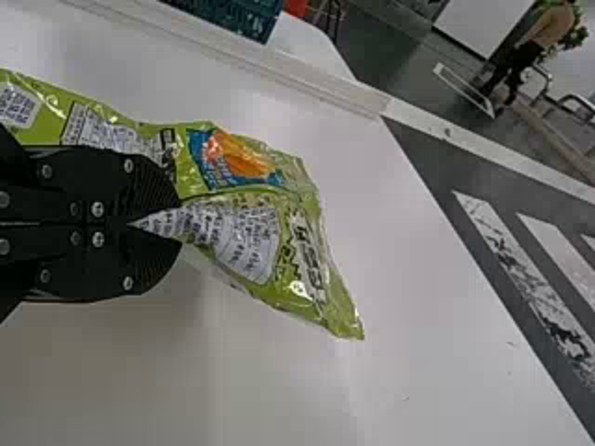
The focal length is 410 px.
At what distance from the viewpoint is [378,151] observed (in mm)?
624

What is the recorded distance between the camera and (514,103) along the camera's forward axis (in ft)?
22.882

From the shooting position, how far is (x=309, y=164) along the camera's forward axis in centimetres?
49.5

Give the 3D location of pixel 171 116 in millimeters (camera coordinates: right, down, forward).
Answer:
(-134, -114, 432)

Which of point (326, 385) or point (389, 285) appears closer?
point (326, 385)

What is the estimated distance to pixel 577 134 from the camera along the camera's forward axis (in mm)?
6936

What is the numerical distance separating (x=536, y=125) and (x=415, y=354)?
740.4 centimetres

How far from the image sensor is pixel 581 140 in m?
6.737

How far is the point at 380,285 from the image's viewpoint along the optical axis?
0.392 metres

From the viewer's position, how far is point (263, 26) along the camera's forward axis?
63.1cm

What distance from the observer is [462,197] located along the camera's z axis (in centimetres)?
280.1

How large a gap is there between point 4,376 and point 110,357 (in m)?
0.048

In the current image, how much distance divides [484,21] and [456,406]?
431.99 inches

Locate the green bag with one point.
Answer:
(248, 231)

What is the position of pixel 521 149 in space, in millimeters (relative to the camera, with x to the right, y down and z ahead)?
(2765, -908, 4914)

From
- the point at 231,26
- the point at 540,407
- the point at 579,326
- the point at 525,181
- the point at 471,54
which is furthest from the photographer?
the point at 471,54

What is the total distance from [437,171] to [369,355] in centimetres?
282.7

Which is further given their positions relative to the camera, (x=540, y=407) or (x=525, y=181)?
(x=525, y=181)
